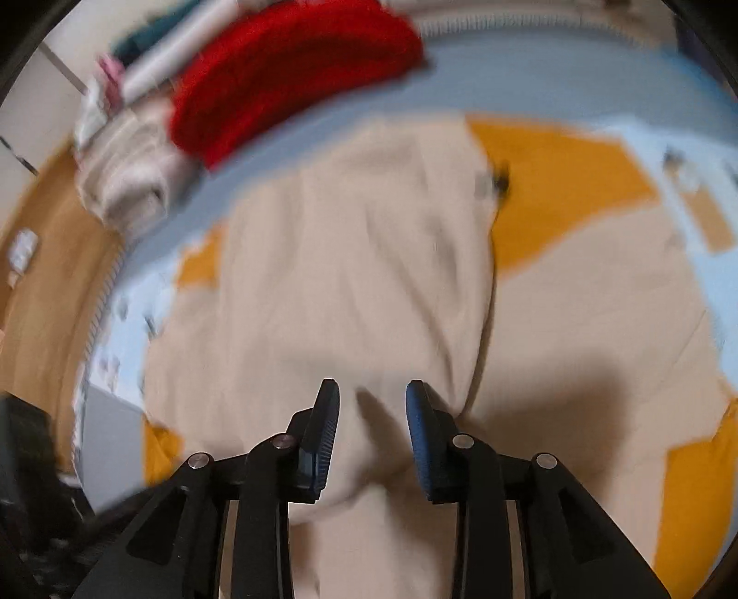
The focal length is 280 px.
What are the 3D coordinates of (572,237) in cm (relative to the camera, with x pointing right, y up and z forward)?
(13.8, 5.2, 15.3)

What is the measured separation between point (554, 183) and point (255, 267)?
25.5 centimetres

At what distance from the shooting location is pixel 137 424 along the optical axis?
1.000ft

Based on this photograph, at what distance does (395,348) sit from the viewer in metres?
0.155

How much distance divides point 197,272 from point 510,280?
337 millimetres

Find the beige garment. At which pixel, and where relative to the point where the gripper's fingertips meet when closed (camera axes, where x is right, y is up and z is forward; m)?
(360,276), offset (-0.007, 0.061, 0.054)

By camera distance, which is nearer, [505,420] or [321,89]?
[505,420]

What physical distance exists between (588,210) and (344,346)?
0.200 meters

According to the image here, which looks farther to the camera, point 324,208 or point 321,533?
point 324,208

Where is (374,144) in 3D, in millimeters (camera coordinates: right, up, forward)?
(5, 151, 223)

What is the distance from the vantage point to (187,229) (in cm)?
48.0

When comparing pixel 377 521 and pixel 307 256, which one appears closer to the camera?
pixel 377 521

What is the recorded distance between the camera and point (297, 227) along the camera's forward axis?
9.08 inches

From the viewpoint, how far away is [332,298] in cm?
18.7

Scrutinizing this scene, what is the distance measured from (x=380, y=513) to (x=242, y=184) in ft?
1.690

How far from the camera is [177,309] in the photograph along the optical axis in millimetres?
280

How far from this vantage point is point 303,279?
0.205 m

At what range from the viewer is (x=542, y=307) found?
0.148 m
